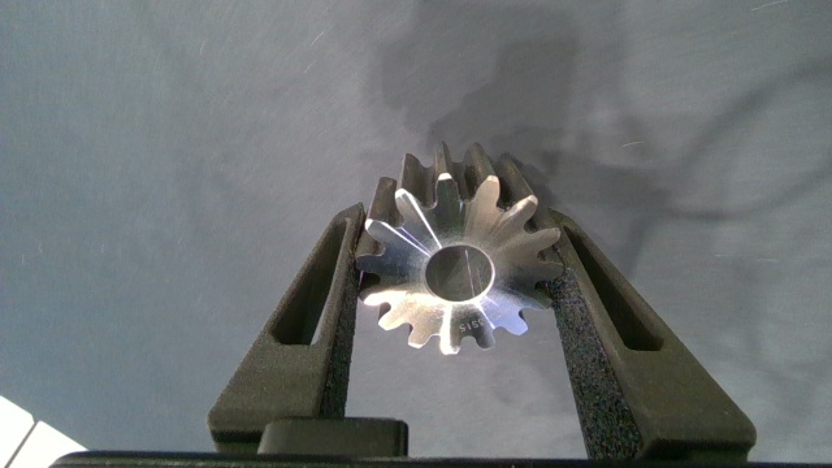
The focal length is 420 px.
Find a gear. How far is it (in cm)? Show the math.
Location: (458, 261)
Opposite edges: (356, 263), (559, 231)
Size in the image = √((559 - 356)² + (263 - 231)²) = 206 px
True size ≈ 4.7 cm
Depth = focal length × true size / size in the image = 420 × 4.7 / 206 = 9.6 cm
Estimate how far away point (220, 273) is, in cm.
21.0
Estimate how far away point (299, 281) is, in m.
0.088
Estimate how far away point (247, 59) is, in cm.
15.4
